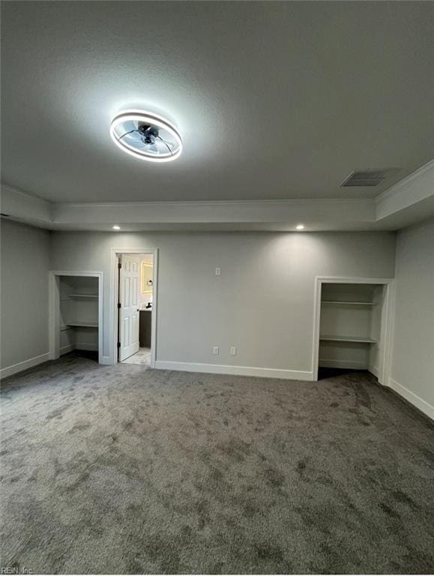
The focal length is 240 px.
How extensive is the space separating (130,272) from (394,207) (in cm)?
443

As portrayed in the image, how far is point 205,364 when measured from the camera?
170 inches

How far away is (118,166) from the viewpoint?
2482mm

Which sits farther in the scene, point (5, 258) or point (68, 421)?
point (5, 258)

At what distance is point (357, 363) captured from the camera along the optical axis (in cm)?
457

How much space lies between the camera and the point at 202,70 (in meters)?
1.32

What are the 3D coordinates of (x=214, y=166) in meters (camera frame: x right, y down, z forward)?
(-0.03, -1.22, 2.45)

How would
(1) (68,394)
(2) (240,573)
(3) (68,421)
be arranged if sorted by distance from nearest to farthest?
(2) (240,573)
(3) (68,421)
(1) (68,394)

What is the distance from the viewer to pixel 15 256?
3941 millimetres

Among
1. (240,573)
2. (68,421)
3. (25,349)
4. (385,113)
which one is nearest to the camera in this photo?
(240,573)

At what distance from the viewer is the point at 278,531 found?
1.58 m

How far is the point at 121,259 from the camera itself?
4629mm

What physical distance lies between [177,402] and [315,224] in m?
3.13

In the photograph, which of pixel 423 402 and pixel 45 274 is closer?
pixel 423 402

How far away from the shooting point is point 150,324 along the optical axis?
5.95m

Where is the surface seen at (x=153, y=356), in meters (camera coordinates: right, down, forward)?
(-1.16, 1.24, 4.42)

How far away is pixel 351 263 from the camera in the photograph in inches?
156

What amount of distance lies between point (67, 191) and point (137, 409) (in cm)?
301

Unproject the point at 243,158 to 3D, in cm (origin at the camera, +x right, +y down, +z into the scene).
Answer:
(25, -121, 227)

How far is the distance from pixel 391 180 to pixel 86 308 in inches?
220

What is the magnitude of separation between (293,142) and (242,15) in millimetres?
1060

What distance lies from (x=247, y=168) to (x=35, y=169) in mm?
2287

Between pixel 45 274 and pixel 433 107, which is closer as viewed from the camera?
pixel 433 107
